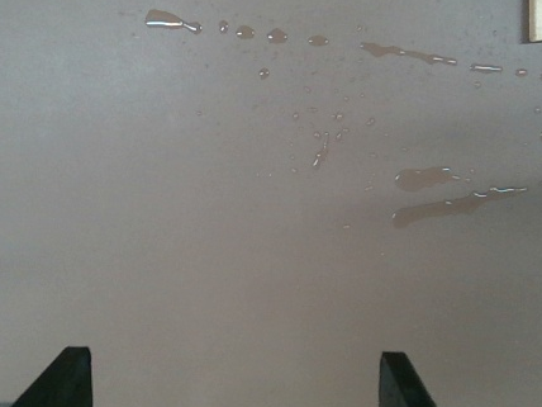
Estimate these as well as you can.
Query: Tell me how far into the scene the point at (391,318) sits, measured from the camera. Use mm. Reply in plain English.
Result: In this image, the depth of the point at (391,318) is roughly 633 mm.
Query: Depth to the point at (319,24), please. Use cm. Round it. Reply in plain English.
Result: From where the picture was taken, the point at (319,24) is about 55 cm away.
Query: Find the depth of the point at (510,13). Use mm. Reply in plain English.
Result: The point at (510,13) appears at a camera distance of 545 mm.
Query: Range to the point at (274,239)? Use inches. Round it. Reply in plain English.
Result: Measured from the camera, the point at (274,239) is 24 in away.
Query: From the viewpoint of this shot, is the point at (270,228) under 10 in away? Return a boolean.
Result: false
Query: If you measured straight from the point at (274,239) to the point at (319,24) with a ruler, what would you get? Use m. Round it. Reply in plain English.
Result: The direct distance between the point at (274,239) and the point at (319,24) works out to 0.26 m.
